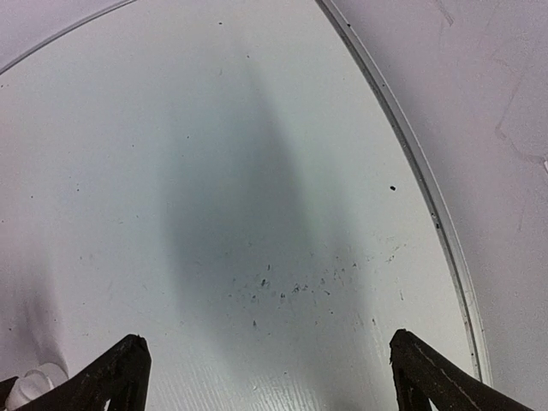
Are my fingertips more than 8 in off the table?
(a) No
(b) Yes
(a)
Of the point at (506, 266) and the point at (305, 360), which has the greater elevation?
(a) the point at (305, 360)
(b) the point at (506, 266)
(b)
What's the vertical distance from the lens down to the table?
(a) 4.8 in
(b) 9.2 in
(b)
